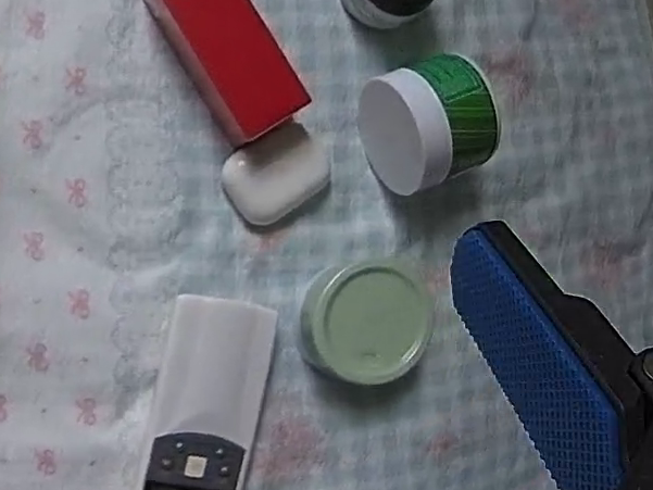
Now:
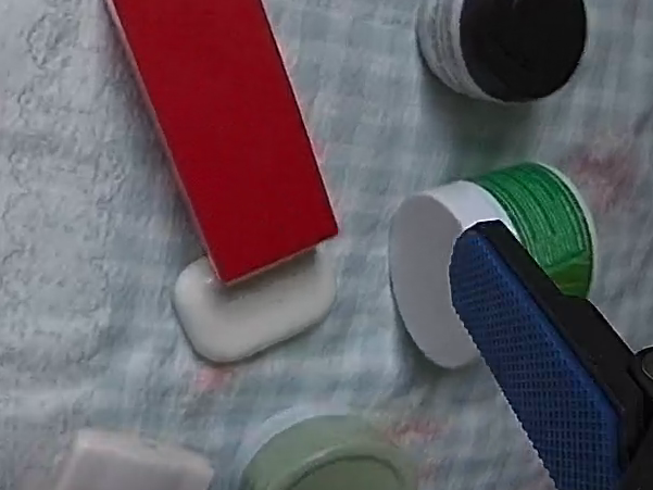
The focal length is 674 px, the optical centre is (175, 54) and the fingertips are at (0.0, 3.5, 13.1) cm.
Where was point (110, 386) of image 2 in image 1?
[192, 257]
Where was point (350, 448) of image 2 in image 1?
[369, 267]
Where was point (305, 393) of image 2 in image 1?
[332, 253]
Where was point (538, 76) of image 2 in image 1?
out of view
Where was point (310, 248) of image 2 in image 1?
[302, 128]
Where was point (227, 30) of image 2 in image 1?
out of view
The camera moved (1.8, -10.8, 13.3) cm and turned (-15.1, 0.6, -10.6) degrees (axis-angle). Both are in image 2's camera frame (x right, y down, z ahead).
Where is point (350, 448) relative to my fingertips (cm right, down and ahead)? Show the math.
Same point in image 1: (369, 267)
Lens distortion: too large to triangulate
Depth ≈ 20.6 cm
Right of the camera ≈ 6.3 cm
Down from the camera ≈ 14.2 cm
From the fingertips = (right, down, depth) - fingertips = (6.3, 14.2, 20.6) - (0.0, 3.5, 13.1) = (6.3, 10.7, 7.5) cm
Would closing now pinch that exact spot? no
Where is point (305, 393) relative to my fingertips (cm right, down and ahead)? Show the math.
Same point in image 1: (332, 253)
Lens distortion: too large to triangulate
Depth ≈ 23.4 cm
Right of the camera ≈ 5.1 cm
Down from the camera ≈ 13.2 cm
From the fingertips = (right, down, depth) - fingertips = (5.1, 13.2, 23.4) - (0.0, 3.5, 13.1) = (5.1, 9.7, 10.3) cm
Would closing now pinch that exact spot? no
